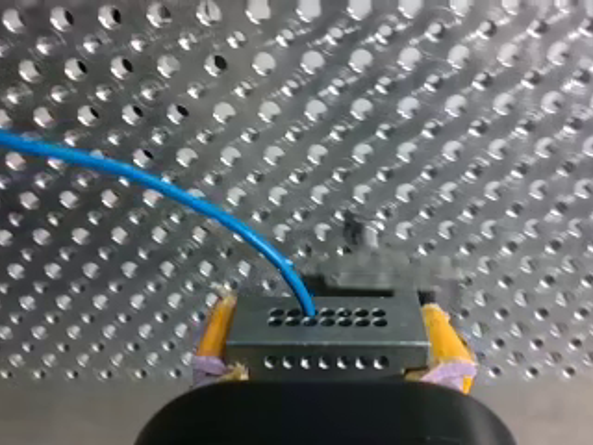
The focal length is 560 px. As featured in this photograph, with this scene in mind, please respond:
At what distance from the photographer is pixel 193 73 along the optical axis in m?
0.241

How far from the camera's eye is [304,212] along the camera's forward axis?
10.65 inches

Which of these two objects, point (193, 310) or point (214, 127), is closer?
point (214, 127)

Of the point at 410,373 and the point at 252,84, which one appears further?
the point at 252,84

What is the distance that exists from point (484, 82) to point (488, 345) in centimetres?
14.3

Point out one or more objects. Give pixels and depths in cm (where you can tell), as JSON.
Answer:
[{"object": "blue cable", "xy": [141, 175]}, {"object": "grey connector", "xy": [328, 323], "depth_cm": 11.8}]

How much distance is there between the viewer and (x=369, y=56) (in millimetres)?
232

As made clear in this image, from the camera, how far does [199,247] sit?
28.2cm

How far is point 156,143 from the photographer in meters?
0.257

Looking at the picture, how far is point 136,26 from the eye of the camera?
0.234 meters

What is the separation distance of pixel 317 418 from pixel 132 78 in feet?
0.668

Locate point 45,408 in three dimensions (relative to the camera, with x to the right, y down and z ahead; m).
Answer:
(-0.153, 0.113, 0.345)

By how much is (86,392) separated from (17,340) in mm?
50

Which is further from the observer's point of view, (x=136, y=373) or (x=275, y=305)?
(x=136, y=373)

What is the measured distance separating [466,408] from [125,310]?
0.256 m

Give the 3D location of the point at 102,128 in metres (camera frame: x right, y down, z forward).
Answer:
(-0.087, -0.042, 0.256)

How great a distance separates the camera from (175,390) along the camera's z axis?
32.9 cm

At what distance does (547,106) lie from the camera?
235 mm
